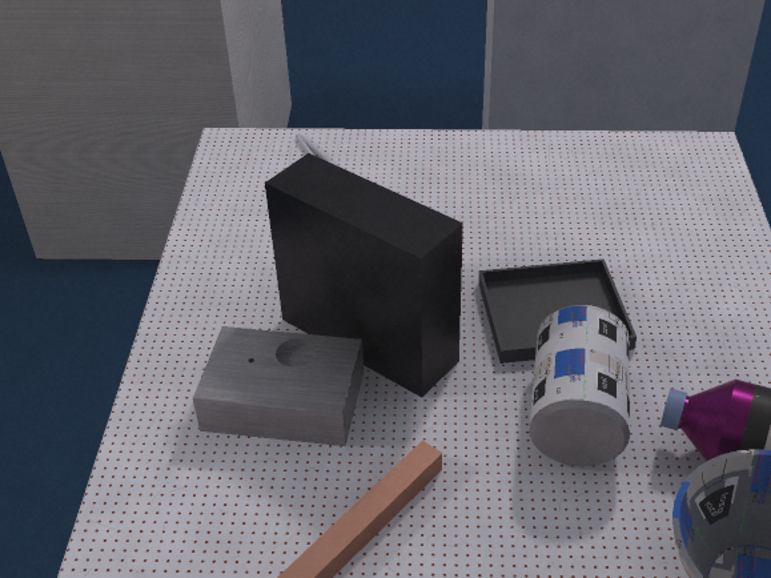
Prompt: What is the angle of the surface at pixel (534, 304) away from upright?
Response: approximately 90 deg

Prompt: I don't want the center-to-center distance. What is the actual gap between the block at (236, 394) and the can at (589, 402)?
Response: approximately 141 mm

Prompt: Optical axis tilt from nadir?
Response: approximately 48 deg

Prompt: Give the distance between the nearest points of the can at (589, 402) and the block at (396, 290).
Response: approximately 64 mm

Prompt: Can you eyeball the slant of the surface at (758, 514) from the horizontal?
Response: approximately 61 deg

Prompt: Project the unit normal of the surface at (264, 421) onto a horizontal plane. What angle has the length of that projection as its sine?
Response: approximately 90 deg

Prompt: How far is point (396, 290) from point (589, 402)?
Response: approximately 167 mm

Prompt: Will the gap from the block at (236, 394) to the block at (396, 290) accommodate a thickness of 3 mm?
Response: yes

